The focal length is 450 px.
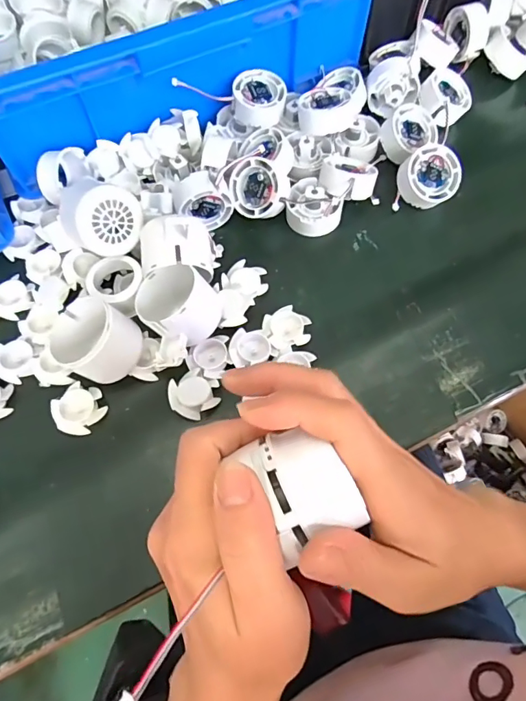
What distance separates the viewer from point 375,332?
1.314 feet

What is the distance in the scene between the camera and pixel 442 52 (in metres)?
0.510

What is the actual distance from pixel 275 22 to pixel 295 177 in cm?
13.9

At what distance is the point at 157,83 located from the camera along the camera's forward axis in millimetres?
421

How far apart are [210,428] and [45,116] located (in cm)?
35.8

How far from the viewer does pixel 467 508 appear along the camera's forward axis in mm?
213

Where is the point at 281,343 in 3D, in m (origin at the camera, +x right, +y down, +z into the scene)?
(0.016, -0.006, 0.382)

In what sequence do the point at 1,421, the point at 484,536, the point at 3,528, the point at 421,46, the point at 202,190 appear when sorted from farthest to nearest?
1. the point at 421,46
2. the point at 202,190
3. the point at 1,421
4. the point at 3,528
5. the point at 484,536

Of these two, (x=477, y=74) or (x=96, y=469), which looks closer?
(x=96, y=469)

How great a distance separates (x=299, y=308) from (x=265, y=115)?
0.677 feet

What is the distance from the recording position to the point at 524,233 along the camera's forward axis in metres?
0.427

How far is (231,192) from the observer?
43.6 centimetres

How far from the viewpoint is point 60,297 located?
15.79 inches

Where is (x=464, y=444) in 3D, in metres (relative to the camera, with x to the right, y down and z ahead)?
(0.422, 0.198, 0.948)

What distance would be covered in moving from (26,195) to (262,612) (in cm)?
44.6

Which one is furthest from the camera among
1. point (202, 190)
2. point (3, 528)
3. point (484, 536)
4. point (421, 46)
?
point (421, 46)

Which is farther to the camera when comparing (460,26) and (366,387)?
(460,26)

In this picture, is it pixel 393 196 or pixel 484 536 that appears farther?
pixel 393 196

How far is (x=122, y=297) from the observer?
1.239 ft

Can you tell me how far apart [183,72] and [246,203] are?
0.430 feet

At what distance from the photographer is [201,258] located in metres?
0.372

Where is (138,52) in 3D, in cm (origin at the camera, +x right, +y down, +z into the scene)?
(-10.8, -25.7, 39.0)

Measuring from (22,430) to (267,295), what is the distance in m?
0.234
